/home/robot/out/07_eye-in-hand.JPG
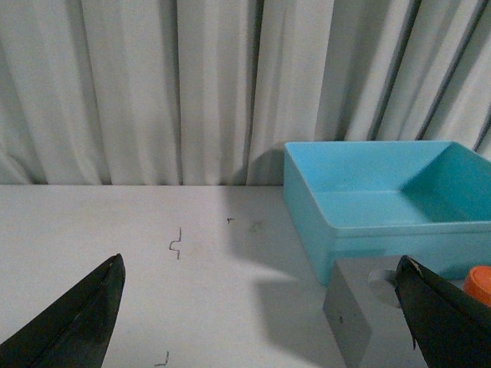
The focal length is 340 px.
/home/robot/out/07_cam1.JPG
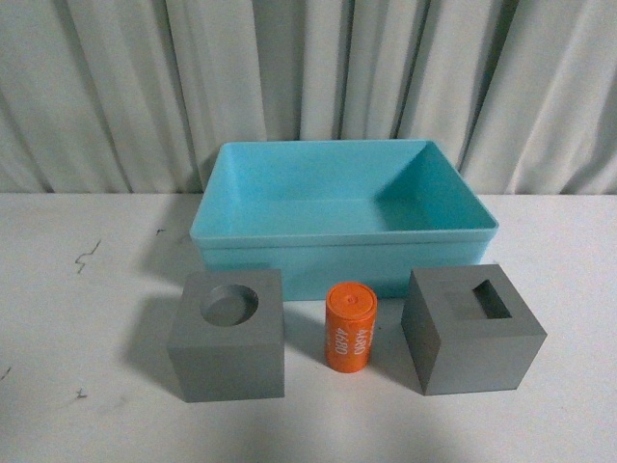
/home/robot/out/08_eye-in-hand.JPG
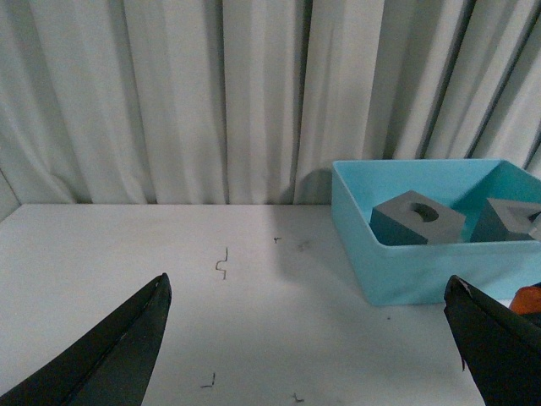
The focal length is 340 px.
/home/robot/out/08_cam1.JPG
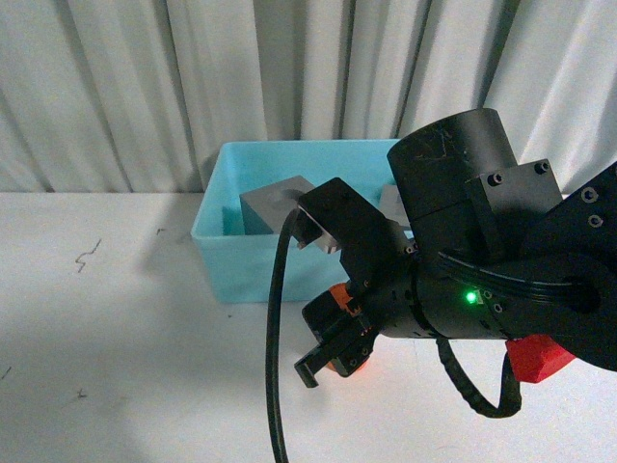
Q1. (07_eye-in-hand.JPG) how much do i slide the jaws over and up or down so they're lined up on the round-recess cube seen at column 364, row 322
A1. right 11.7cm and down 18.1cm

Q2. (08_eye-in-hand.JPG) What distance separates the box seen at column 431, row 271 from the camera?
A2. 39.1cm

